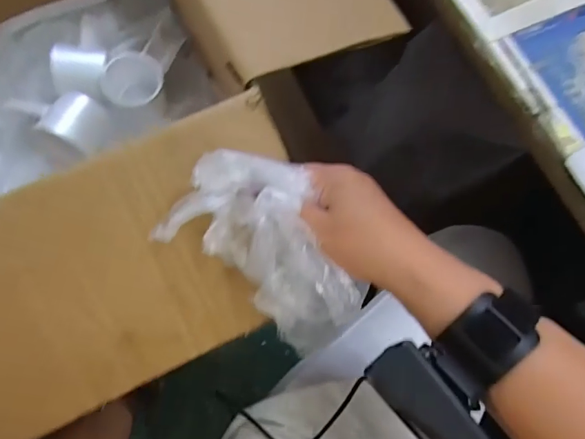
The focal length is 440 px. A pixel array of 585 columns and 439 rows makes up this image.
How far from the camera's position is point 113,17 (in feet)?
1.745

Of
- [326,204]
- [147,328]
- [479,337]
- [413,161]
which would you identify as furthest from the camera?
[413,161]

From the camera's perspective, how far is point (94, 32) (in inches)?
19.80

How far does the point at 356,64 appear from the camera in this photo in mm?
922

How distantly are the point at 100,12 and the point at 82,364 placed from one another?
0.417 meters

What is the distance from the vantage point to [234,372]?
0.855 m

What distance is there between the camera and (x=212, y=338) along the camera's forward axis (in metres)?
0.325

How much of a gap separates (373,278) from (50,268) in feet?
0.717

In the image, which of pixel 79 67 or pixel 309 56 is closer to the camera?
pixel 309 56

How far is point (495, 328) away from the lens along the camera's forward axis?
227 millimetres

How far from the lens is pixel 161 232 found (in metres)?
0.301

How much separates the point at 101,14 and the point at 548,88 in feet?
1.586

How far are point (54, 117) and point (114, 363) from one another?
0.888 feet

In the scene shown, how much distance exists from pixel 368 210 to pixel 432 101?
58.8 centimetres

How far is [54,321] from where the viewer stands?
1.003 feet

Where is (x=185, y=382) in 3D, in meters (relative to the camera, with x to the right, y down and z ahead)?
(-0.200, 0.304, 0.819)

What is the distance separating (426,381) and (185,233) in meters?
0.185

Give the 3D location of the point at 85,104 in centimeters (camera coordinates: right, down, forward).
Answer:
(-21.6, -12.0, 45.8)

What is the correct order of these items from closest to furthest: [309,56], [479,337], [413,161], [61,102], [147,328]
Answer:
[479,337]
[147,328]
[309,56]
[61,102]
[413,161]

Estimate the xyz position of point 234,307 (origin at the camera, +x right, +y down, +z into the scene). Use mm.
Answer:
(-43, 65, 326)

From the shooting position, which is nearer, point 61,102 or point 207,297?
point 207,297

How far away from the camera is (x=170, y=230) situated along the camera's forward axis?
0.976 ft
